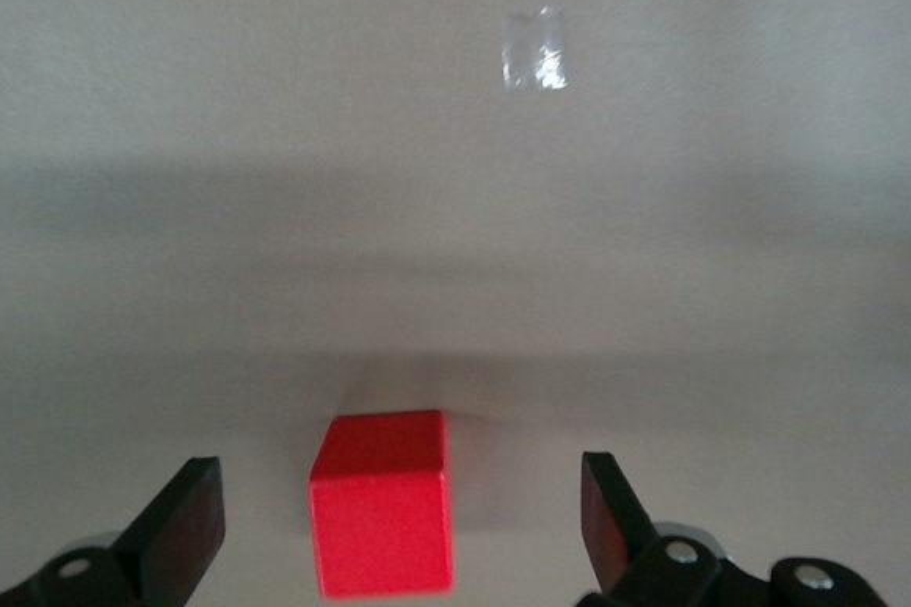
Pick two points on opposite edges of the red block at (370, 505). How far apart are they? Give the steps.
Physical size ≈ 5.0 cm
Endpoints: (311, 509), (449, 500)
Size in the image = √((449 - 311)² + (509 - 500)²) = 138 px
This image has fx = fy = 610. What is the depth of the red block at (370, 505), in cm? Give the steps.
Distance from the camera = focal length · physical size / size in the image = 610 · 5.0 / 138 = 22.1 cm
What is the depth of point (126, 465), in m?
0.260
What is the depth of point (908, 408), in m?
0.261
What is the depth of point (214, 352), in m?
0.252
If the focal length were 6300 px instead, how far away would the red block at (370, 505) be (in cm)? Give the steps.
Distance from the camera = focal length · physical size / size in the image = 6300 · 5.0 / 138 = 228.3 cm
